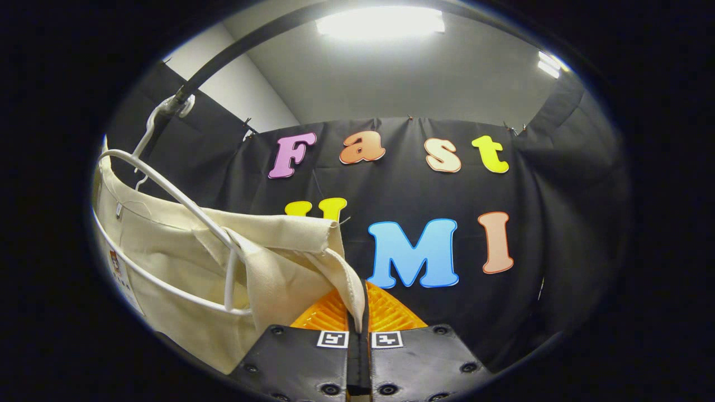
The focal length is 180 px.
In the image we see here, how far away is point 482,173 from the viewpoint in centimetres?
67.7

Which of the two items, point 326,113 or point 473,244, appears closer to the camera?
point 473,244

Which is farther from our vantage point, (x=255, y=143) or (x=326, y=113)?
(x=326, y=113)

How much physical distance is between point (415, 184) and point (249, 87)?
224.7 centimetres

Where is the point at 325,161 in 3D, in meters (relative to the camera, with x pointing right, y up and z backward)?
(-0.164, 0.251, -0.861)

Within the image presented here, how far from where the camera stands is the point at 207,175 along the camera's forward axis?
0.792 metres

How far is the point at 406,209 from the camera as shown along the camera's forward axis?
68.8 centimetres

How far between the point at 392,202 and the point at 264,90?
2348mm

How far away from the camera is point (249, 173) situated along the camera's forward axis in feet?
3.011

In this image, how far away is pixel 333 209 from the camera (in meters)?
0.745

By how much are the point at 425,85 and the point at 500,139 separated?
1.374 m

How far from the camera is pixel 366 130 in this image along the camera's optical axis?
0.908m

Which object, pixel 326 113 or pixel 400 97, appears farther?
pixel 326 113

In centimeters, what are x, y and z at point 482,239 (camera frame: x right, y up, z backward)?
(48.8, -15.5, -57.1)

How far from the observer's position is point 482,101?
4.730 feet

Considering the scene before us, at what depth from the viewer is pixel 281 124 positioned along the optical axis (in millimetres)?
2048

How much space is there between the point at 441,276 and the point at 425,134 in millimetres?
773

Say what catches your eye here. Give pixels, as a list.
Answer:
- ceiling light (380, 23)
- shirt (184, 279)
- rail (234, 50)
- hanger (187, 202)
